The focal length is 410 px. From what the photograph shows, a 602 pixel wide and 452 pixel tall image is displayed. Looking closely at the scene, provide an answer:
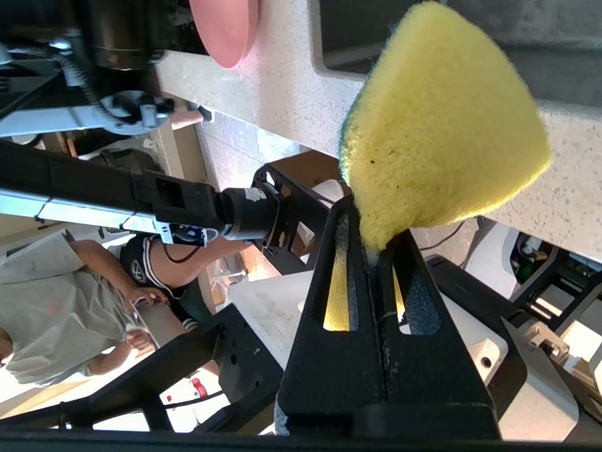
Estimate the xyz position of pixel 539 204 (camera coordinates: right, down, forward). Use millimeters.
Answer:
(186, -17, 300)

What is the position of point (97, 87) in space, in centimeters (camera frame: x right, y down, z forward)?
(-16.5, -11.3, 33.6)

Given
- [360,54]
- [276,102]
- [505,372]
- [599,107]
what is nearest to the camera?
[599,107]

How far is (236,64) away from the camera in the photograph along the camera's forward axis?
59.6 centimetres

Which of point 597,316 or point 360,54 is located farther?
point 597,316

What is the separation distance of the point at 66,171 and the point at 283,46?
30.6 cm

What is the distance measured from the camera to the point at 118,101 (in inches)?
13.78

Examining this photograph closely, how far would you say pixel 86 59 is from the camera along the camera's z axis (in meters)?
0.319

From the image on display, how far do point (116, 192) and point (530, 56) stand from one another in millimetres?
512

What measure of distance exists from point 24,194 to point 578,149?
1.675 feet

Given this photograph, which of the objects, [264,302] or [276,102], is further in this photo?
[276,102]

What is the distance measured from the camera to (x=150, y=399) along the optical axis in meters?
0.333

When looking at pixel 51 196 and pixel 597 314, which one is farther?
pixel 597 314

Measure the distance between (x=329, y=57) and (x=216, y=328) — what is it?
348 mm

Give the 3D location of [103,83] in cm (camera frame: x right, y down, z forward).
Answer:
(-16.0, -11.6, 33.5)

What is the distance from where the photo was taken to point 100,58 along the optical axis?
31.6 centimetres

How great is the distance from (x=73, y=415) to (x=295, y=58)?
0.441 metres

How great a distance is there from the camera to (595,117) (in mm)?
247

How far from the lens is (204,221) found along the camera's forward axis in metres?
0.597

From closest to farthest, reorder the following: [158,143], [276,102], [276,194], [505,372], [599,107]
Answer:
1. [599,107]
2. [505,372]
3. [276,102]
4. [276,194]
5. [158,143]

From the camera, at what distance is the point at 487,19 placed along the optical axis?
49.6 centimetres

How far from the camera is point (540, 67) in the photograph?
14.79 inches

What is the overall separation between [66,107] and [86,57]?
5.7 cm
